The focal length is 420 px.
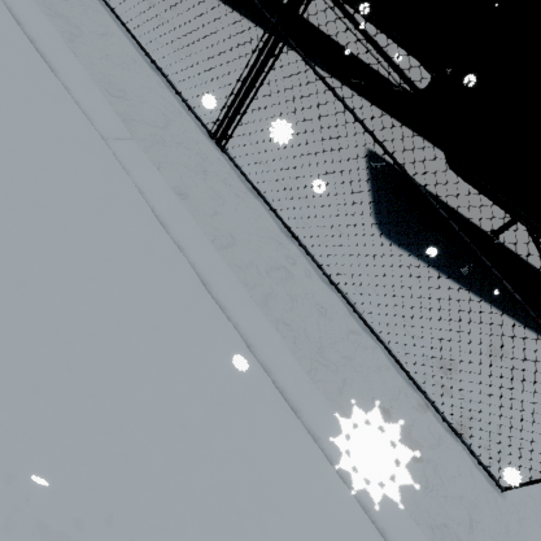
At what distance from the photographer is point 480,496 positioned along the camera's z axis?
404 centimetres

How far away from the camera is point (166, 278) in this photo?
131 inches

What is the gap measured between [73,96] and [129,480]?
3448 millimetres

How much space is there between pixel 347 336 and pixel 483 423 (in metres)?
2.11

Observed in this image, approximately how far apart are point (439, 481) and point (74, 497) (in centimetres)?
329

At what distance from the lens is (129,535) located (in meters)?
2.10

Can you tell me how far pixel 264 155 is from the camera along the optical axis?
5.69m

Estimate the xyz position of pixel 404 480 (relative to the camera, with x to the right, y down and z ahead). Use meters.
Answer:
(0.23, 0.36, 0.68)

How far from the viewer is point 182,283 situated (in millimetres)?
3374

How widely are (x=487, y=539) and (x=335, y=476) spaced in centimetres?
196

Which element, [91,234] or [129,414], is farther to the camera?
[91,234]

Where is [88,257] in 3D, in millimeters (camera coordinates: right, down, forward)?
(-1334, -80, 3041)

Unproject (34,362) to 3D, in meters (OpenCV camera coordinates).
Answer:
(-1.40, 0.55, 2.39)

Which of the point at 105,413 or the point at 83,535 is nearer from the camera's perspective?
the point at 83,535

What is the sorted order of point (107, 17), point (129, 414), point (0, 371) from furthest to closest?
1. point (107, 17)
2. point (129, 414)
3. point (0, 371)

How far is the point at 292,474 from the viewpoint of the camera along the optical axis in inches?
113

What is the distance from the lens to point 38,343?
2.47m

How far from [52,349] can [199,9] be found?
7305 mm

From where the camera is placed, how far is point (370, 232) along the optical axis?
638 centimetres

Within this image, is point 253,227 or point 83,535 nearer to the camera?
point 83,535

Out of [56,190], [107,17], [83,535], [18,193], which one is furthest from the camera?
[107,17]

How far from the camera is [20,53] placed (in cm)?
397

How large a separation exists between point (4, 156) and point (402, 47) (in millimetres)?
8897
